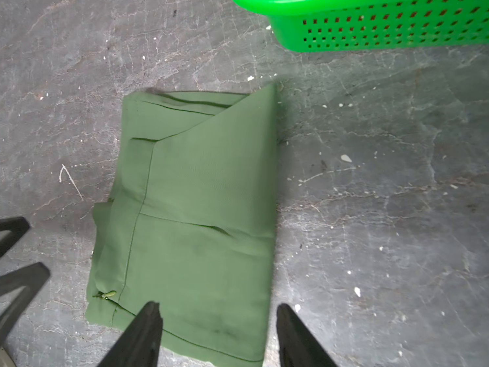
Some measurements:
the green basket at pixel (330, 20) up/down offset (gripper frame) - Up by 4.6 inches
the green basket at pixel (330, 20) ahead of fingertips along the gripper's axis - 5.2 inches
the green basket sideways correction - Right by 3.1 inches
